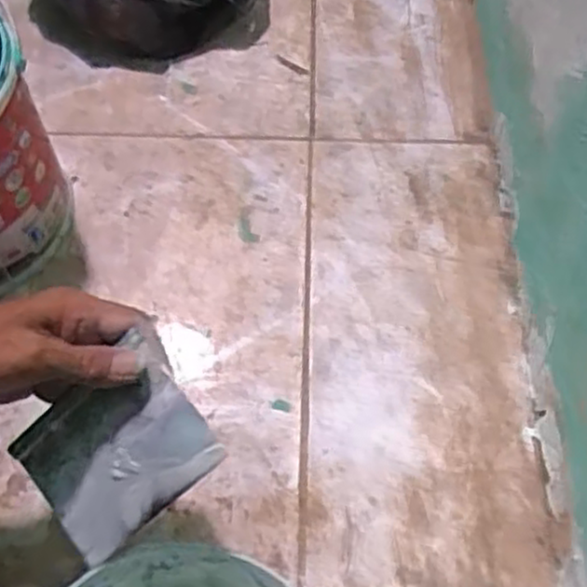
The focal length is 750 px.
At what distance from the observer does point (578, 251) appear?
0.49 metres

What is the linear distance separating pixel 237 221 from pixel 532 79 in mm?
278

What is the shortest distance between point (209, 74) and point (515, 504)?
500mm

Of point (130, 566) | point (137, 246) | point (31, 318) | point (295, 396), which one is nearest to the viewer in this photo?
point (31, 318)

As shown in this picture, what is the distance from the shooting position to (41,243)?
627 mm

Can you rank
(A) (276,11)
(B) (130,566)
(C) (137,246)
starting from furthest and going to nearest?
(A) (276,11) > (C) (137,246) > (B) (130,566)

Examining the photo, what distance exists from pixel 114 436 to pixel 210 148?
34.9 cm

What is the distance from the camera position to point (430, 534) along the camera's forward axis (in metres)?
0.54

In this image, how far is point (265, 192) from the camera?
0.69 m

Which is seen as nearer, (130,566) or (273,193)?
(130,566)

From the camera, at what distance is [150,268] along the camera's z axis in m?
0.65

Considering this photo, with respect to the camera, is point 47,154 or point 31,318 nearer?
point 31,318

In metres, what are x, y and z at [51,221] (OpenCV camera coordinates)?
(-0.204, -0.061, 0.633)

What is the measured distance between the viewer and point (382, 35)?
79.2 centimetres

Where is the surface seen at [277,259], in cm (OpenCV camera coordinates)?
(-1.4, -3.0, 65.5)

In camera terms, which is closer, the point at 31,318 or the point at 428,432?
the point at 31,318

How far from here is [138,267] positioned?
64.9cm

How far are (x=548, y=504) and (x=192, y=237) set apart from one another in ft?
1.17

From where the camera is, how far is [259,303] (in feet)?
2.06

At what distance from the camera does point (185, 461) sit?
0.43m

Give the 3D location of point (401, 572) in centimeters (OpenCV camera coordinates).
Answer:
(7.4, 19.0, 52.8)

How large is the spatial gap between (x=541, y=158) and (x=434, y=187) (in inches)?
5.27

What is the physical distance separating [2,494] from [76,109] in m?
0.38
